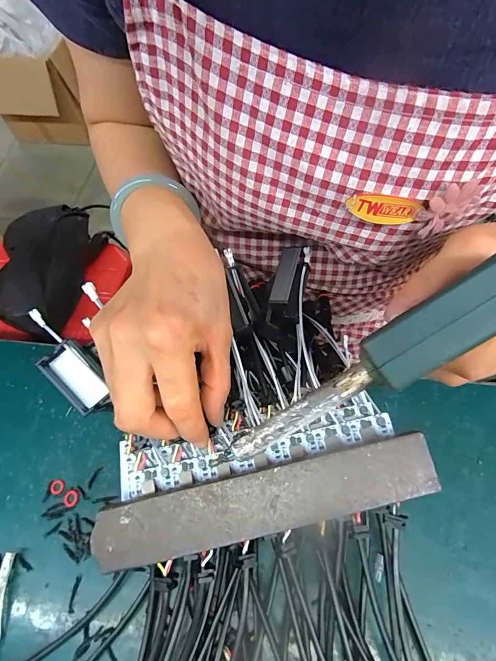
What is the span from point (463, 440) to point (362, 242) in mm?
165

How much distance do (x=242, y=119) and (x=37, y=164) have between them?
5.265 ft

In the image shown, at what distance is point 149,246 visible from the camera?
224mm

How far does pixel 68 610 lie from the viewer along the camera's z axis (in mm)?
227

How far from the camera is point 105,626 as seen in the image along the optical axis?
0.222 m

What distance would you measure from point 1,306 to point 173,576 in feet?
1.624

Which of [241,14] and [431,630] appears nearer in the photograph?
[241,14]

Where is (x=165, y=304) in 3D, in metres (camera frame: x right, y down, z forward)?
(-0.042, -0.013, 0.182)

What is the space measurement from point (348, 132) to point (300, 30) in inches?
2.04

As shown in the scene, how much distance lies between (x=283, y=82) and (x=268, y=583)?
0.298 m

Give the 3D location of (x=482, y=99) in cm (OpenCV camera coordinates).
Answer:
(11.1, -11.0, 16.7)

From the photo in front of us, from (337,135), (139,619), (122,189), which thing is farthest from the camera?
(122,189)

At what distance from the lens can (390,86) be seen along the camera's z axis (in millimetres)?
175

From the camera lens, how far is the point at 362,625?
0.693 feet

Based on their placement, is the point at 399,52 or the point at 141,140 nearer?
the point at 399,52

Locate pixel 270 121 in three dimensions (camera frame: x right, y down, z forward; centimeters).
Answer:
(1.2, -11.4, 19.3)

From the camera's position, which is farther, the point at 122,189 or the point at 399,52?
the point at 122,189

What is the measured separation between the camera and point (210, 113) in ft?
0.648

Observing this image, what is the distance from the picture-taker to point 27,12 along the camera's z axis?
4.307 ft

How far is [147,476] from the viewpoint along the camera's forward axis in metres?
0.229

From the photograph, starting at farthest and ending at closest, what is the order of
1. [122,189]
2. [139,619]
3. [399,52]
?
1. [122,189]
2. [139,619]
3. [399,52]

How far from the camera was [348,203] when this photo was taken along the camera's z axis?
208 millimetres

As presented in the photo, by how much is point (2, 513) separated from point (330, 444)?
23.9 centimetres
